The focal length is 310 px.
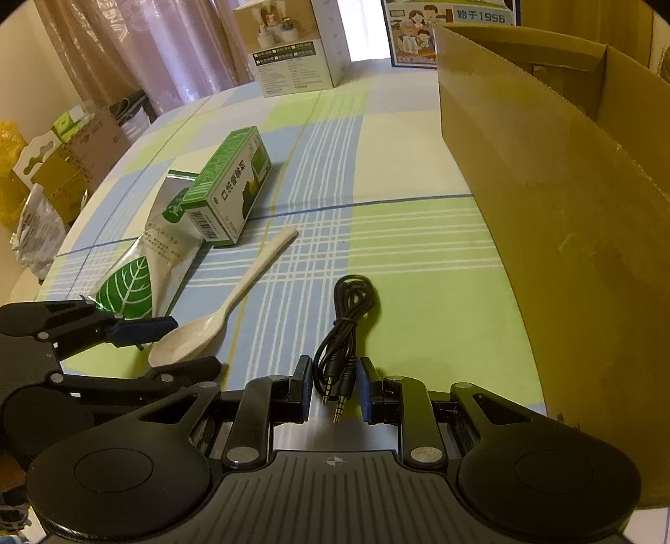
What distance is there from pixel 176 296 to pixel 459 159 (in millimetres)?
279

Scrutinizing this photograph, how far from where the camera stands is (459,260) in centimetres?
20.7

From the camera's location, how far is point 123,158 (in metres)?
0.50

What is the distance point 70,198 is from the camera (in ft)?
2.81

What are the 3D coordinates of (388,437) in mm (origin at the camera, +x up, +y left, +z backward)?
(-79, -30, -153)

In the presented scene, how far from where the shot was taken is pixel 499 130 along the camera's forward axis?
0.14 meters

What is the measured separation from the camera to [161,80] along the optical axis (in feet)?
3.77

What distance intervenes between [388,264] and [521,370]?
0.378ft

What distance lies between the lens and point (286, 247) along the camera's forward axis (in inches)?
9.89

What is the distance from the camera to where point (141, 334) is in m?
0.18

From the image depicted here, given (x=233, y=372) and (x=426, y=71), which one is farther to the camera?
(x=426, y=71)

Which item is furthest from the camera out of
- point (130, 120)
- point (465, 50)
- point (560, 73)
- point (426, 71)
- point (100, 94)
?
point (100, 94)

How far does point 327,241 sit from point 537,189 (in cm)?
16.0

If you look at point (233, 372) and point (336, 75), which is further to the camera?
point (336, 75)

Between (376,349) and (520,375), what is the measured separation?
8.9 cm

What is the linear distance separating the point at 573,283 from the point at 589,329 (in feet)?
0.07

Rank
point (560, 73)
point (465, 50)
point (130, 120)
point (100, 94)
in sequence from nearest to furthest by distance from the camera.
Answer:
point (465, 50)
point (560, 73)
point (130, 120)
point (100, 94)

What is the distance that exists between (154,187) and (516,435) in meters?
0.48

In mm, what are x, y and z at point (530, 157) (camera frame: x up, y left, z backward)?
(63, -93, -117)

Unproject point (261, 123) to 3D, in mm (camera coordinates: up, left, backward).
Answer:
(244, 105, -406)

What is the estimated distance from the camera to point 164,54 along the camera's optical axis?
1028 mm

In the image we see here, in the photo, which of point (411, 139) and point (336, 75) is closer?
point (411, 139)

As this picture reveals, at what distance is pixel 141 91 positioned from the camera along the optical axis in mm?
1156
